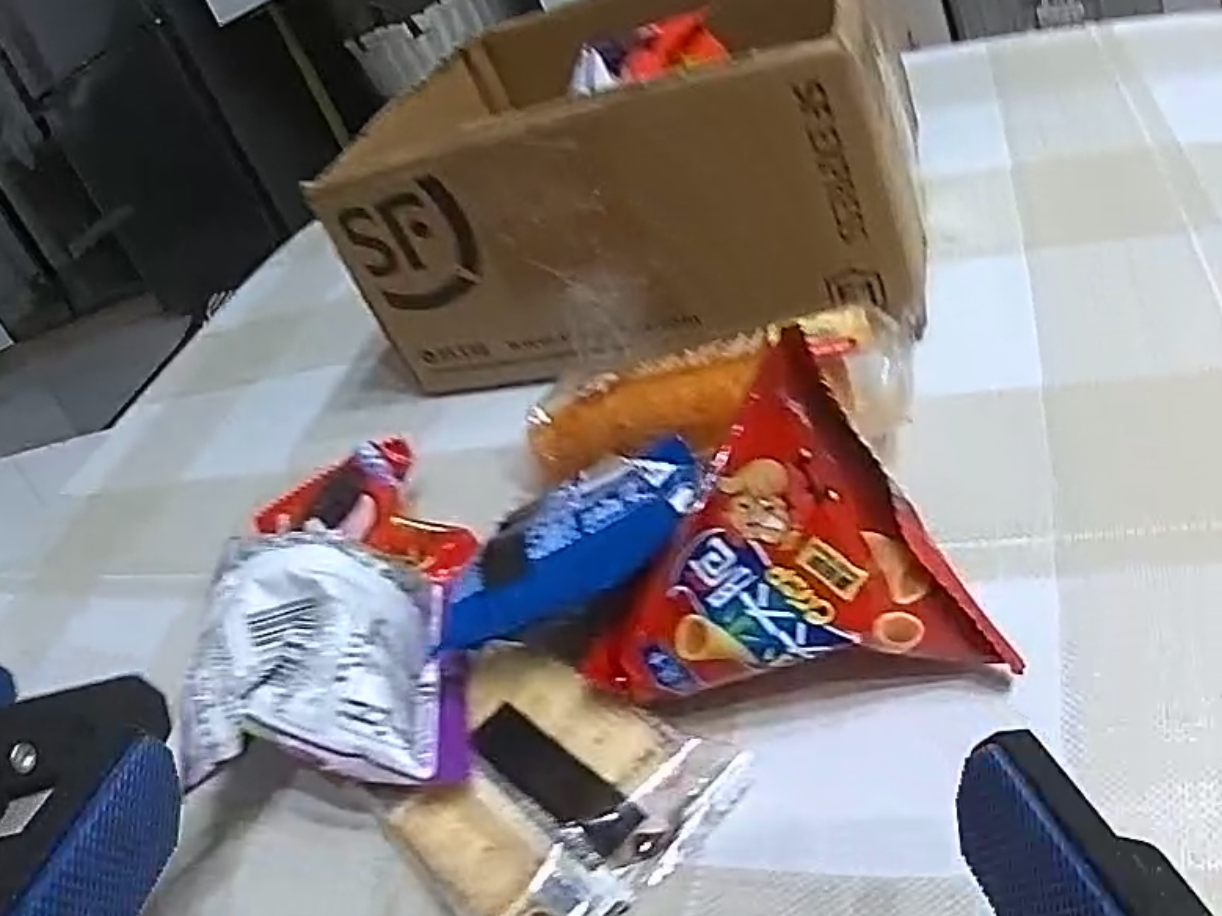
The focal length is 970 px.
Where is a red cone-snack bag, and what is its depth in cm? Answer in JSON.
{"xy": [799, 559], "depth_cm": 18.6}
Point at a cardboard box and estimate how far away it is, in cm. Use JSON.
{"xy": [510, 225], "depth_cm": 31.4}
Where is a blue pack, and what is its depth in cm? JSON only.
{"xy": [606, 523], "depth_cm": 21.7}
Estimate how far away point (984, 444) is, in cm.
24.9
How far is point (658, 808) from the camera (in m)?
0.192
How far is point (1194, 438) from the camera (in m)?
0.217
